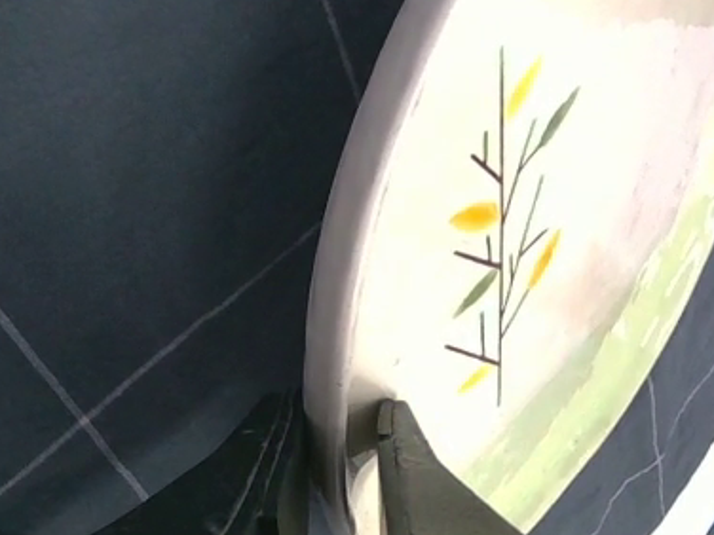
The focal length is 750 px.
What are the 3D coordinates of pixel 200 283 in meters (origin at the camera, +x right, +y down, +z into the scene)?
(-0.031, 0.003, 0.149)

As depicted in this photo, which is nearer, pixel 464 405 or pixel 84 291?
pixel 84 291

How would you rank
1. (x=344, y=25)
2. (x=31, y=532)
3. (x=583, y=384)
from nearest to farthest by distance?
(x=31, y=532), (x=344, y=25), (x=583, y=384)

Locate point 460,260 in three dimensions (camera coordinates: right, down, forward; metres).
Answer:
(0.022, -0.001, 0.156)

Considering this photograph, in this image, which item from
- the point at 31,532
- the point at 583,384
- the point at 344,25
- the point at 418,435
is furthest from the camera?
the point at 583,384

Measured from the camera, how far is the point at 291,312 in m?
0.167

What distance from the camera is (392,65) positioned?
0.379 feet

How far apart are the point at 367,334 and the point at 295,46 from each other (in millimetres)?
60

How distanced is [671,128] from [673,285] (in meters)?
0.065

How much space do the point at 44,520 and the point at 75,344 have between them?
3.5cm

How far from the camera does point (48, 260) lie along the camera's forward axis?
0.421 ft

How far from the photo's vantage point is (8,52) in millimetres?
118

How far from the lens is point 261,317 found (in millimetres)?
161

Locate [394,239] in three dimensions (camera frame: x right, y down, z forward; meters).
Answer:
(0.007, -0.005, 0.137)

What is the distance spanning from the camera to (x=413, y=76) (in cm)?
11.3

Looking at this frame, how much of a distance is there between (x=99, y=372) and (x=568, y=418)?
14.9 cm

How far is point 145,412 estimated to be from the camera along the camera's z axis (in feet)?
0.482

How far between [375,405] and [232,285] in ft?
0.127

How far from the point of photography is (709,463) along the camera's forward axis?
1.198 ft

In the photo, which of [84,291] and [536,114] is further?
[536,114]

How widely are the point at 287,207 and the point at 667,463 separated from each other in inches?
9.88

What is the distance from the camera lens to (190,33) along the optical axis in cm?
13.8
